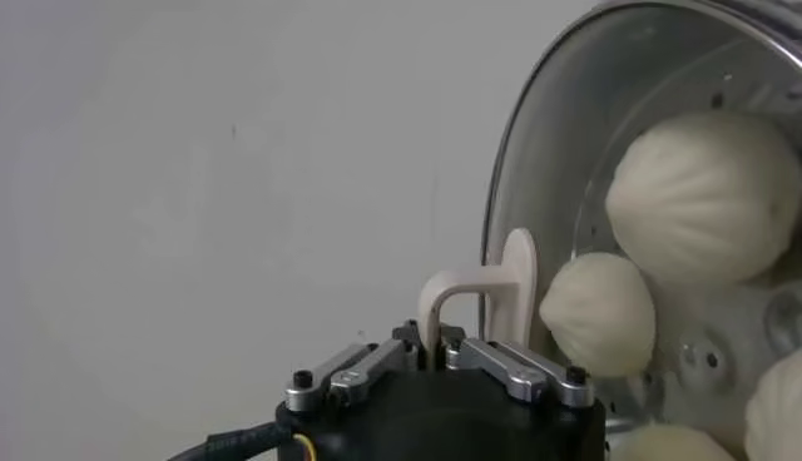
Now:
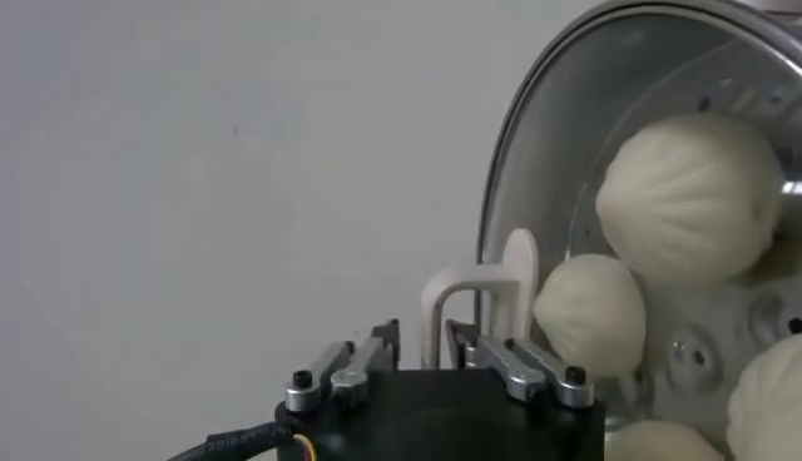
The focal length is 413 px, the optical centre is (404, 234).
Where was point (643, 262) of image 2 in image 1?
[653, 263]
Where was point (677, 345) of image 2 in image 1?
[687, 347]
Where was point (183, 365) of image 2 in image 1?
[187, 367]
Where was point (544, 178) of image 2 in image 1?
[549, 176]
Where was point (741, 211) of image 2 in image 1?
[756, 210]
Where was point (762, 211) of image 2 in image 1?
[778, 211]
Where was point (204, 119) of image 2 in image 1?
[204, 120]
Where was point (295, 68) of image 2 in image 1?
[294, 67]
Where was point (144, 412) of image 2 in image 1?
[149, 415]
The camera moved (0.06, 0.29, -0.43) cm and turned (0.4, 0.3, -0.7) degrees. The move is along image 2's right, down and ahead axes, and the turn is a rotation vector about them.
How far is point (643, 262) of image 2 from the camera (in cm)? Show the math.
Match in image 1: (653, 263)
Lens distortion: small
Corrected for the turn = (653, 263) rotated by (-0.4, -0.3, 0.7) degrees = (650, 269)
Shift in x = 650 − 643 = 7 px, too small to triangulate
Depth ≈ 18.1 cm
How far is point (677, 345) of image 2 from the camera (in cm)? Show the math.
Match in image 1: (687, 347)
Lens distortion: small
Corrected for the turn = (687, 347) rotated by (-0.4, -0.3, 0.7) degrees = (683, 353)
Shift in y = 353 − 345 = 8 px, too small to triangulate
Depth ≈ 21.1 cm
